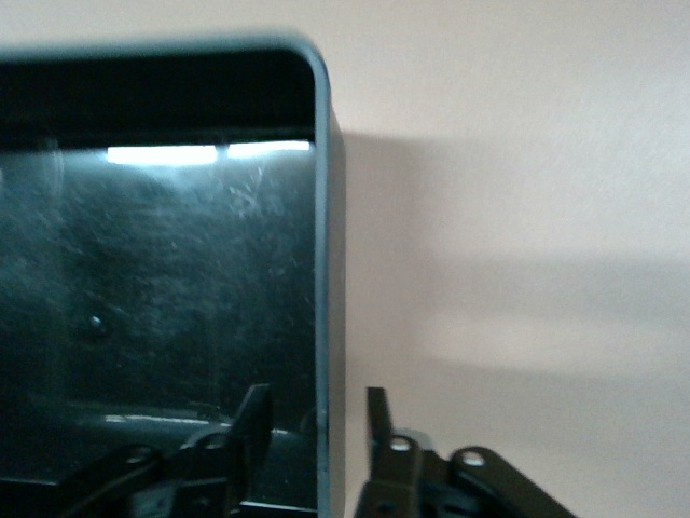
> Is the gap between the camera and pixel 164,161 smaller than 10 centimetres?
no
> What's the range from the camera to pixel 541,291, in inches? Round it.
9
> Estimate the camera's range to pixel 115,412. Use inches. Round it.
10
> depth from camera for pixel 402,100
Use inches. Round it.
8
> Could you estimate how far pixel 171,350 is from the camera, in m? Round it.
0.25
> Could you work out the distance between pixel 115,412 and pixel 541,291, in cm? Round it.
26
